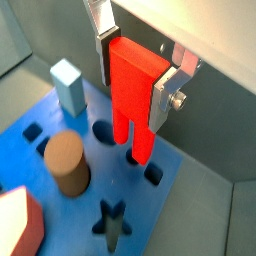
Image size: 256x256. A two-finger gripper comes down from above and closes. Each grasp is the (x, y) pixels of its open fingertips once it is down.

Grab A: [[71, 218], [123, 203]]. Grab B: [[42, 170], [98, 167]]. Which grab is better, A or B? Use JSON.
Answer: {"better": "B", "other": "misses"}

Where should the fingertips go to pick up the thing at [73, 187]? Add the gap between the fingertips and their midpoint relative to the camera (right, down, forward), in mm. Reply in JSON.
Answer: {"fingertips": [[44, 185], [93, 152]], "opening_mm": 62, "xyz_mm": [-66, 37, 187]}

